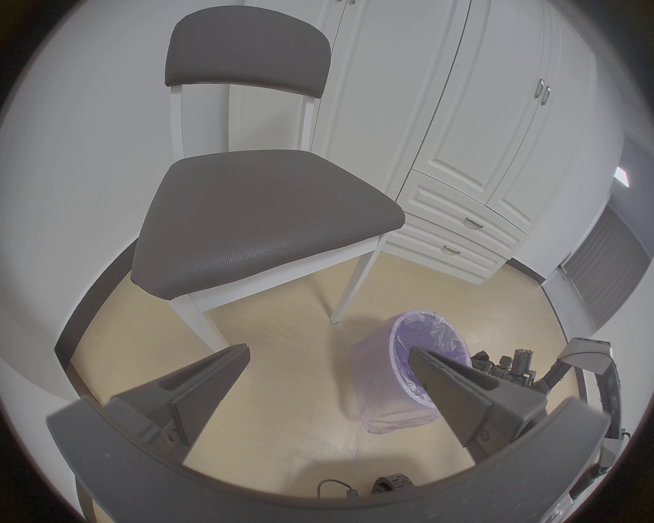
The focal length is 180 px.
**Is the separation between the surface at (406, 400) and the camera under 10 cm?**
No

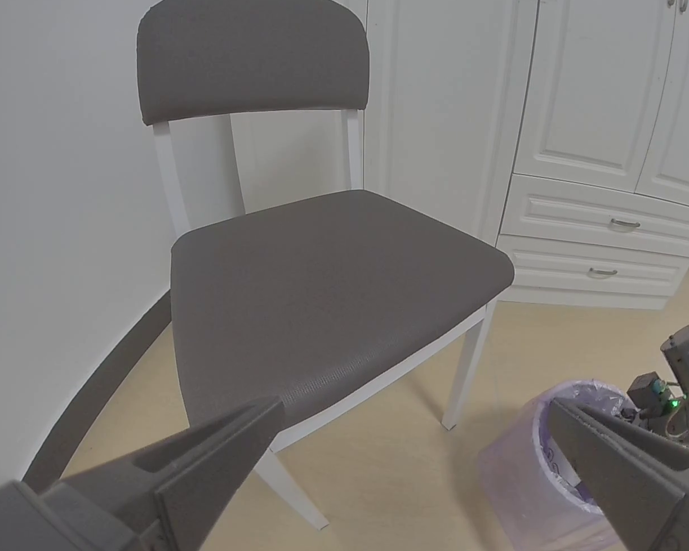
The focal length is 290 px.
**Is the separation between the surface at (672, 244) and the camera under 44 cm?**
No

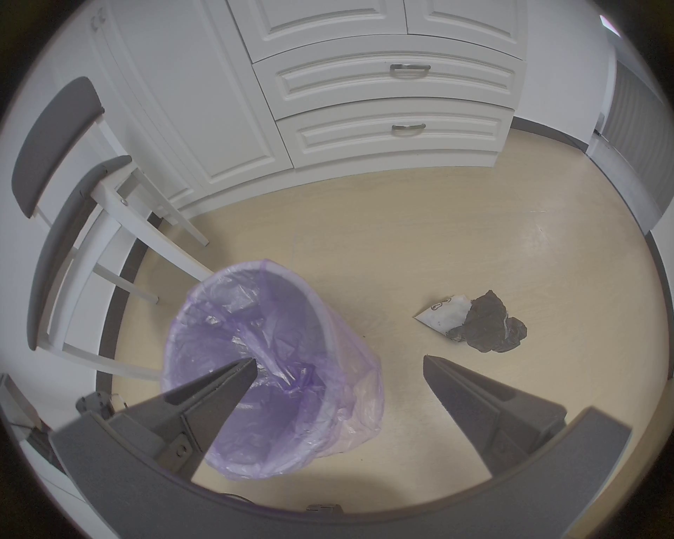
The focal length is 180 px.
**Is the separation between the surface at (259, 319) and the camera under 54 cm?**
Yes

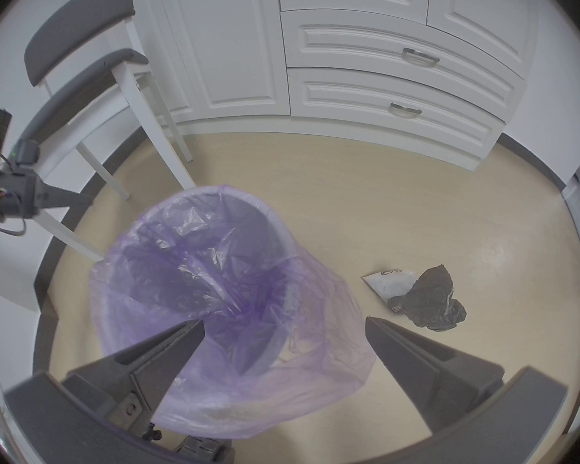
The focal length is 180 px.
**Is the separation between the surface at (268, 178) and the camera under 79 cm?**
Yes

